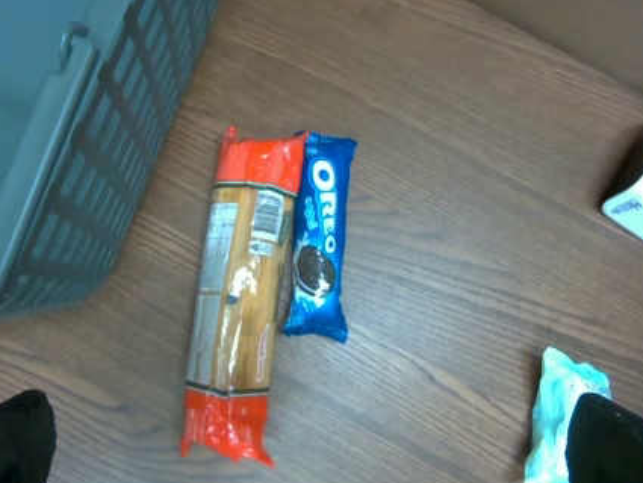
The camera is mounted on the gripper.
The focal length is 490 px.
Query: Is the point at column 152, row 96 more than 83 centimeters from where the picture was taken? Return a boolean.
Result: False
Query: Estimate depth: the point at column 359, row 282.
Result: Its depth is about 48.4 centimeters.
Query: The point at column 451, row 370 — depth?
Result: Estimated at 47.9 centimeters.
